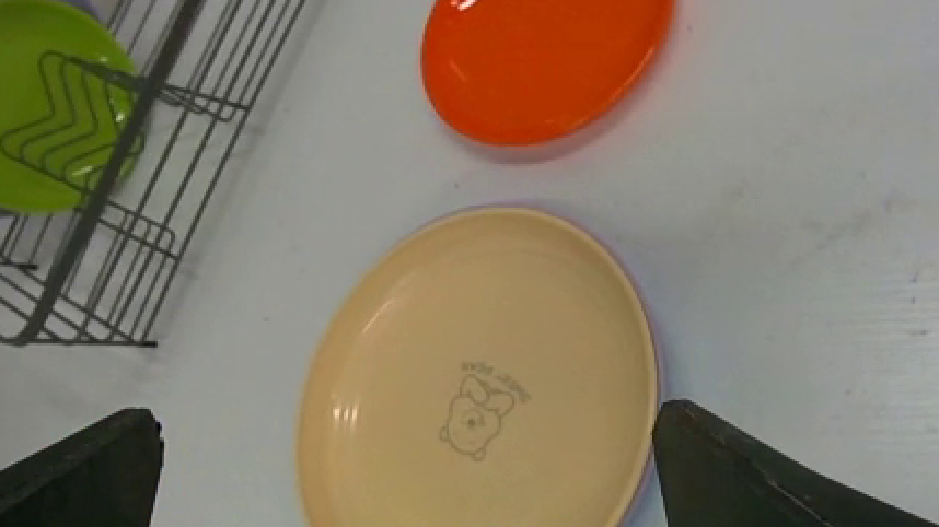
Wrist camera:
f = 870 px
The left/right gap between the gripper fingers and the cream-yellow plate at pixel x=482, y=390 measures three centimetres to the right.
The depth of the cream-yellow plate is forty-two centimetres.
